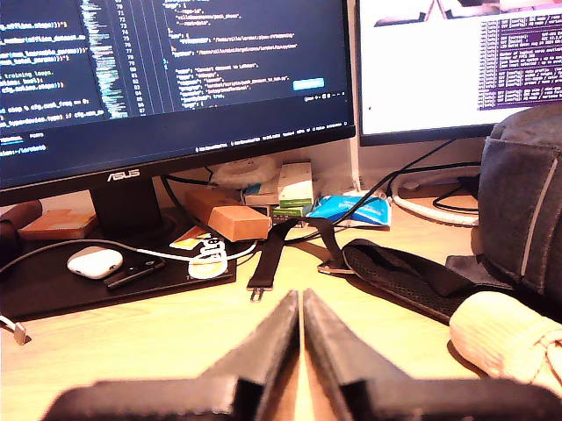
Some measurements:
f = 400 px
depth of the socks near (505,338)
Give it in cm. 27.4 cm from the camera.
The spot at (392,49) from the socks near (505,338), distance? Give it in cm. It comes to 41.1 cm.
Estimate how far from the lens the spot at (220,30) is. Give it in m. I'd estimate 0.451 m.
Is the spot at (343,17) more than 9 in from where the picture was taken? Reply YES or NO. YES
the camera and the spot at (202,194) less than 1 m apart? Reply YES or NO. YES
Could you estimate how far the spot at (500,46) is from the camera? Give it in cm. It's about 52.7 cm away.
